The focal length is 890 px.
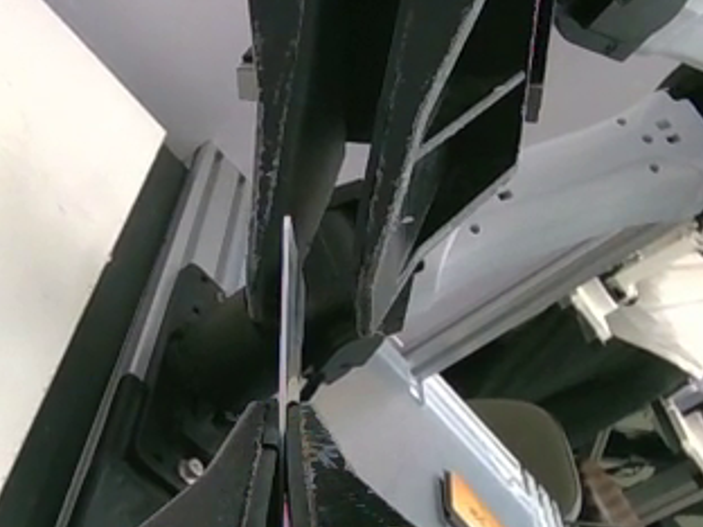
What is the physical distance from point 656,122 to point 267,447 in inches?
17.58

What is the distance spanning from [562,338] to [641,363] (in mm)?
196

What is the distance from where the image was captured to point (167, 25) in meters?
0.727

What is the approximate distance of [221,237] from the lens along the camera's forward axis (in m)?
0.684

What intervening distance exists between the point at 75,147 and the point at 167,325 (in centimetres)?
14.5

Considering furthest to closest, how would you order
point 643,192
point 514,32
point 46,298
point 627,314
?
point 627,314 > point 643,192 > point 46,298 > point 514,32

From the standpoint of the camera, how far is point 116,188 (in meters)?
0.596

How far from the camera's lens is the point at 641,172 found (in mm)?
495

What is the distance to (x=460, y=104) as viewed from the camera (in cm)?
20.3

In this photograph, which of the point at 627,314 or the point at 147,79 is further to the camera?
the point at 627,314

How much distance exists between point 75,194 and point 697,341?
6.326 feet

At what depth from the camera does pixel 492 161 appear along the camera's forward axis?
0.711ft

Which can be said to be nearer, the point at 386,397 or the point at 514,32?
the point at 514,32

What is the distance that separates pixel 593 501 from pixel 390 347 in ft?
4.086

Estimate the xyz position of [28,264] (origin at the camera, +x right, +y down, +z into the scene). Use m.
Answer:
(-0.172, 0.001, 0.461)

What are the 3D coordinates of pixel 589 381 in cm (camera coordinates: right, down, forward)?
(58.8, 29.6, 222.8)

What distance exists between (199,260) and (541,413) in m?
0.874

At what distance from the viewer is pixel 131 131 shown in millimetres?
670

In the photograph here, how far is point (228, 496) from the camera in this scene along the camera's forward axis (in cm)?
9.7

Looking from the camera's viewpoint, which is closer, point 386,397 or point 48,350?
point 48,350

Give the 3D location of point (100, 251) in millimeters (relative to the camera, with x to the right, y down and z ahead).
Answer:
(-154, -7, 533)

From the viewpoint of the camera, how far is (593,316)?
2.172m

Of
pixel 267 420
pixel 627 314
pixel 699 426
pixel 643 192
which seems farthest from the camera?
pixel 699 426
